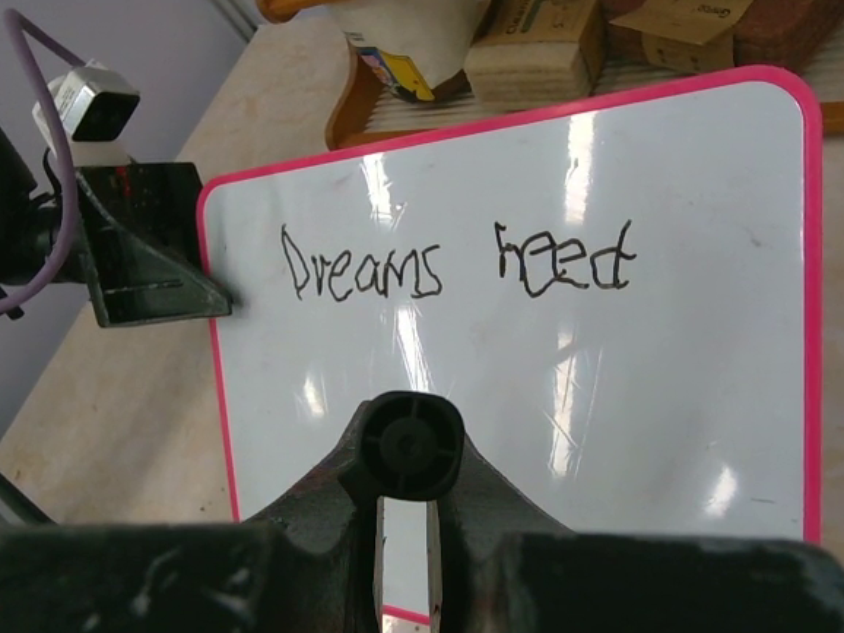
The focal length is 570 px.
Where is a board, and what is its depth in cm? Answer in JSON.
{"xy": [590, 271], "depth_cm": 26.4}
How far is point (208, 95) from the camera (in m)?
0.86
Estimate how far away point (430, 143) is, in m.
0.29
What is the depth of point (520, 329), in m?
0.28
